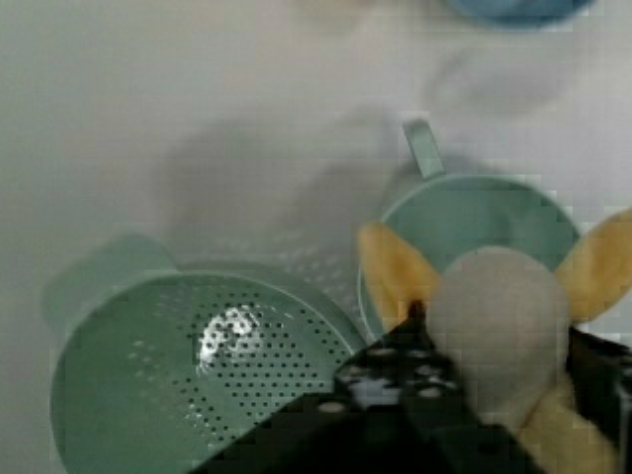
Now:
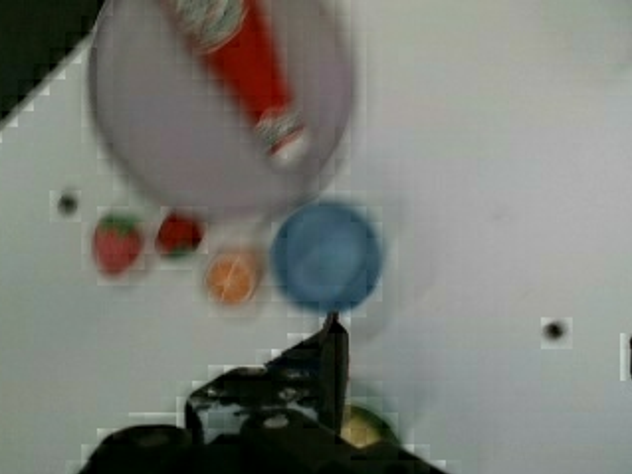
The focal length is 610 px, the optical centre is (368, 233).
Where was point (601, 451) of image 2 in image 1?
out of view
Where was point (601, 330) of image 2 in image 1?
out of view
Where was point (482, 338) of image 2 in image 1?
out of view
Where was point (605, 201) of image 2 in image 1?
out of view
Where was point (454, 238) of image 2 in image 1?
out of view
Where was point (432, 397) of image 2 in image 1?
out of view
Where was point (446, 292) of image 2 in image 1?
out of view
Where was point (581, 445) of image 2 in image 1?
out of view
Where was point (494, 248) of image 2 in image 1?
out of view
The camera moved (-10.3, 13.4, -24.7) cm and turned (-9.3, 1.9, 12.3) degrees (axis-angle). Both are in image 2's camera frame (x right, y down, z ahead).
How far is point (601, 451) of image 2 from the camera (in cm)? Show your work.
In image 1: out of view, so can't triangulate
Depth by eye ~ 60.2 cm
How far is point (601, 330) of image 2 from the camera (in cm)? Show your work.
In image 1: out of view, so can't triangulate
Depth by eye ~ 60.5 cm
